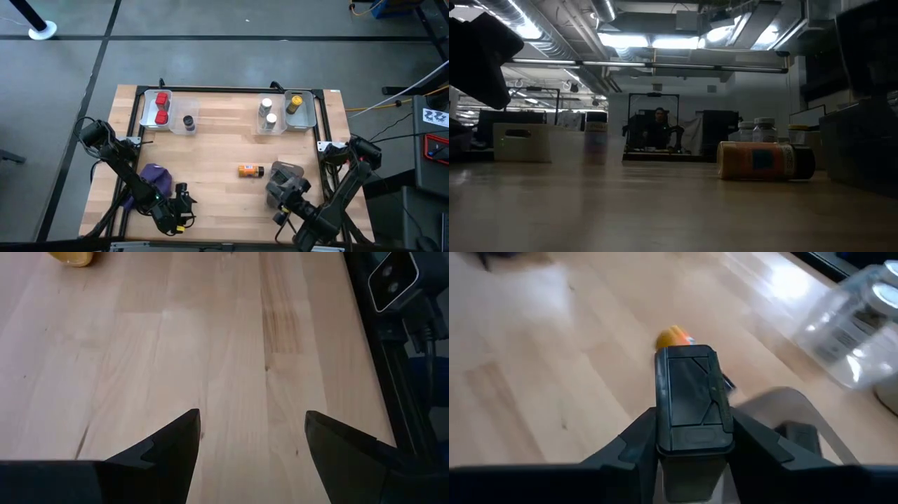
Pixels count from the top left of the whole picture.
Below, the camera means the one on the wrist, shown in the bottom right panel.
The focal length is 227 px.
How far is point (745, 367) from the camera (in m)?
0.34
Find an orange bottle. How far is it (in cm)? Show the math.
Position in the image: (673, 338)
Edge pixels: (656, 340), (687, 333)
Size in the image = √((687 - 656)² + (340 - 333)²) = 32 px
Actual size ≈ 4.2 cm
Depth = focal length × actual size / size in the image = 227 × 4.2 / 32 = 29.8 cm
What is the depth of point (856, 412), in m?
0.32
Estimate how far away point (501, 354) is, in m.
0.29
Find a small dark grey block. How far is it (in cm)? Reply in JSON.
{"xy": [688, 392], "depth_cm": 9.4}
